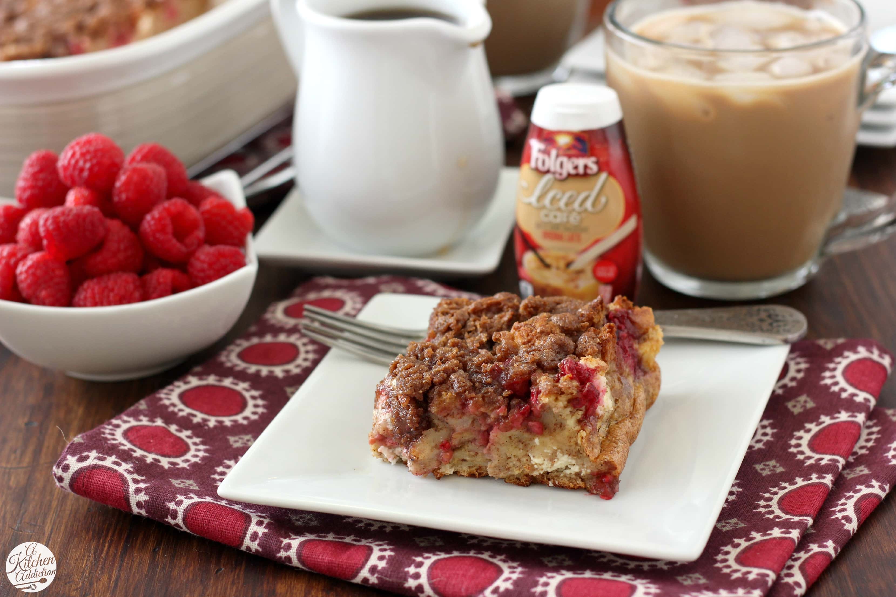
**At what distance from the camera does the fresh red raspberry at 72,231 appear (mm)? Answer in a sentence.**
The distance from the camera to the fresh red raspberry at 72,231 is 477 millimetres.

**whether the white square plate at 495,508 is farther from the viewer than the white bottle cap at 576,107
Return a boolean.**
False

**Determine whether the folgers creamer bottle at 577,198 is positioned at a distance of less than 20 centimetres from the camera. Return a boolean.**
False

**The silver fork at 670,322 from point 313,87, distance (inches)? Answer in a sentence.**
The direct distance between the silver fork at 670,322 and point 313,87 works out to 7.0 inches.

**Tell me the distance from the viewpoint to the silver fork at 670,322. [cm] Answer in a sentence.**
The silver fork at 670,322 sits 49.5 centimetres from the camera.

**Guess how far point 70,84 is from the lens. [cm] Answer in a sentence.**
From the lens, point 70,84 is about 55.9 centimetres away.

